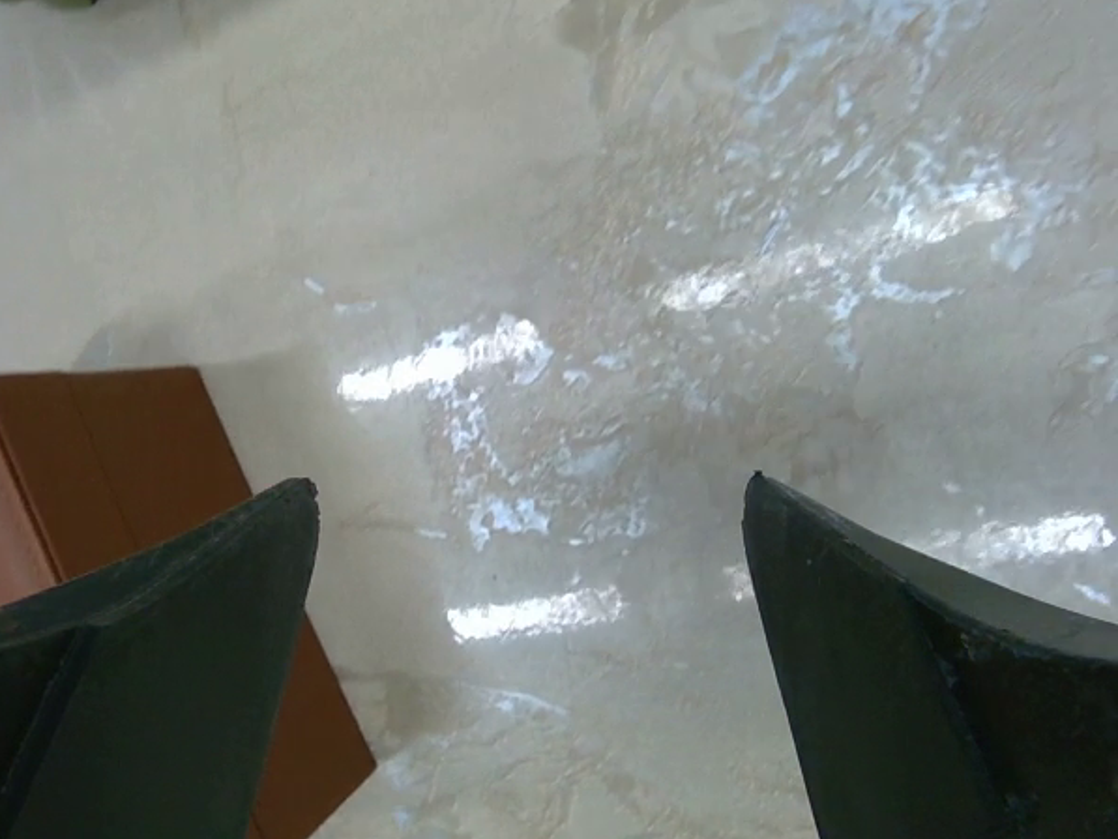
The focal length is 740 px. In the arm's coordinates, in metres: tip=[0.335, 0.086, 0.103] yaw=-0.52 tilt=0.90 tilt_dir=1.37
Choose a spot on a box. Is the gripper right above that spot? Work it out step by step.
Box: at (55, 476)
Spot straight below the gripper: (633, 453)
Gap right in the picture ~ -0.158 m
Gap up in the picture ~ -0.006 m
Picture right, in the arm's axes = (cos(yaw), sin(yaw)) = (cos(-0.52), sin(-0.52)) = (0.868, -0.497)
Picture up, in the arm's axes = (-sin(yaw), cos(yaw)) = (0.497, 0.868)
Move = gap right * picture right + gap up * picture up = -0.158 * (0.868, -0.497) + (-0.006) * (0.497, 0.868) = (-0.140, 0.073) m
Goal = tip + move = (0.335, 0.086) + (-0.140, 0.073) = (0.195, 0.159) m
Length of the move = sqrt((-0.140)**2 + 0.073**2) = 0.158 m
Lined up (within 0.02 m)? 0.158 >= 0.02, so no
